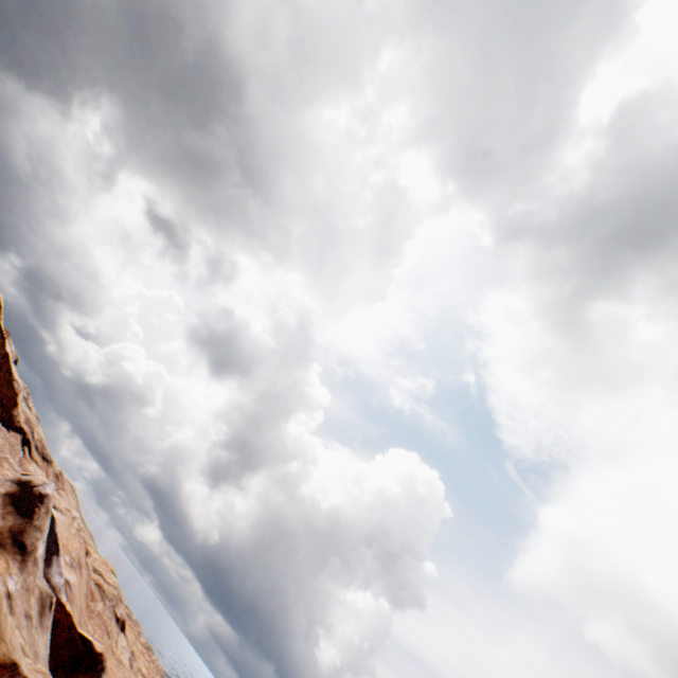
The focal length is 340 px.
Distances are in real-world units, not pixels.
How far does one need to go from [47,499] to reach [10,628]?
56.5 ft

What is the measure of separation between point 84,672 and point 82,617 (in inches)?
258

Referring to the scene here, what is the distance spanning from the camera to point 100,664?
74.1ft

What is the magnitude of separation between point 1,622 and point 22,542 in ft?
50.8

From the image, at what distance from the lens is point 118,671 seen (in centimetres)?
2852

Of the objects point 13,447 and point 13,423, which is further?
point 13,423

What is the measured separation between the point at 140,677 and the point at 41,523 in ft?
87.3

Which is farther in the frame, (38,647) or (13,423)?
(13,423)

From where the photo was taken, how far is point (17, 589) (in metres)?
16.6

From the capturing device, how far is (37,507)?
64.7 ft

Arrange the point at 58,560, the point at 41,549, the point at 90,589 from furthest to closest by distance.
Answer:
1. the point at 90,589
2. the point at 58,560
3. the point at 41,549

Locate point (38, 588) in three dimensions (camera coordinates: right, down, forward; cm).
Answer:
(-1639, 1361, 1850)

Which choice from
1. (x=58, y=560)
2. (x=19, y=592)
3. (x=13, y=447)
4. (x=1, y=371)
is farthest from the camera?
(x=1, y=371)

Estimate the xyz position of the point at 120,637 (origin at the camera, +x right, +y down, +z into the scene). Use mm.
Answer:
(-21255, 28975, 32938)

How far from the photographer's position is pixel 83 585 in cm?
2883

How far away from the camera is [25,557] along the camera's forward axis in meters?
18.0

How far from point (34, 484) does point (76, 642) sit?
38.4ft

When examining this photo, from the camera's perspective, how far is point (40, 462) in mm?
45469

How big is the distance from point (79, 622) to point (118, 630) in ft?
29.1

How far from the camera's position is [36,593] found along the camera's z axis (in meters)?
18.2

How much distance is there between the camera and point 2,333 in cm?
3969

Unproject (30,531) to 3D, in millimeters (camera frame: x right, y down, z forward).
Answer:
(-17208, 10715, 18891)

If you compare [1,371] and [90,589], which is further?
[1,371]
